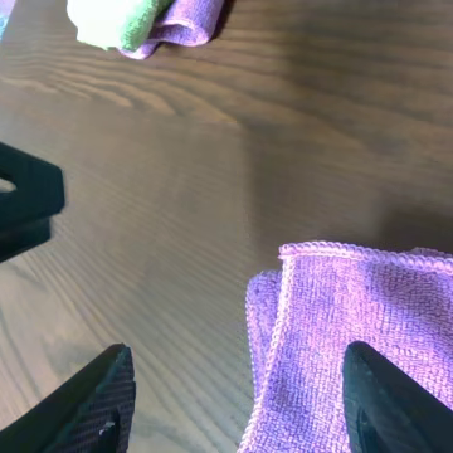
My fingers vs the green cloth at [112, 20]: how far apart, left to right? (Unit: centimetres) Use a full sentence.

To line the gripper up with the green cloth, it needs to move 9.2 cm left.

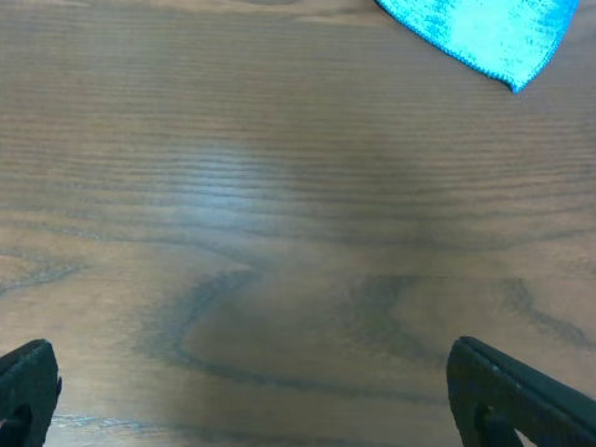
My fingers vs the cloth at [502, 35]: how far apart, left to right? (Unit: centimetres) Use a full sentence.

To line the gripper up with the cloth, it needs to move 16.8 cm right.

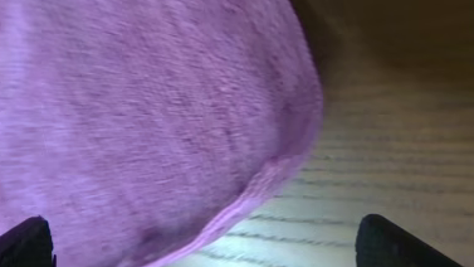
My fingers vs the purple cloth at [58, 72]: how far apart, left to right? (Unit: centimetres) Use a full sentence.

To line the gripper up with the purple cloth, it needs to move 6.7 cm left.

